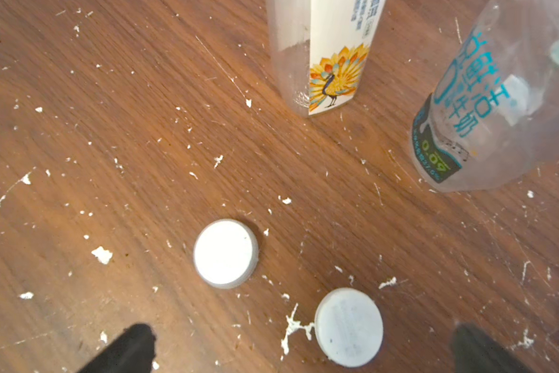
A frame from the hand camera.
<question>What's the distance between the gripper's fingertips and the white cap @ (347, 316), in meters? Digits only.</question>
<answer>0.112</answer>
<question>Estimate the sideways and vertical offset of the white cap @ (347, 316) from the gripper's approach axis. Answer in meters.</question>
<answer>right: 0.034 / down: 0.079</answer>
